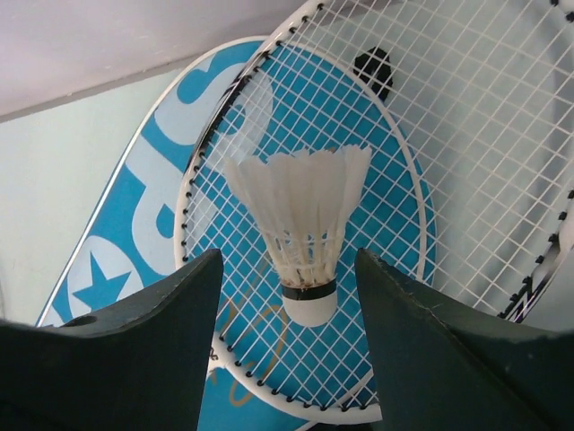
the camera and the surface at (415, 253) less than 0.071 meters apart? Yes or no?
No.
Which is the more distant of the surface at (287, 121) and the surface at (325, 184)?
The surface at (287, 121).
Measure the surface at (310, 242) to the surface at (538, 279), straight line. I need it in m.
0.09 meters.
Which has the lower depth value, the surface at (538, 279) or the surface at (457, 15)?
The surface at (538, 279).
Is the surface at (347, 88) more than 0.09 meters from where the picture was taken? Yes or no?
Yes.
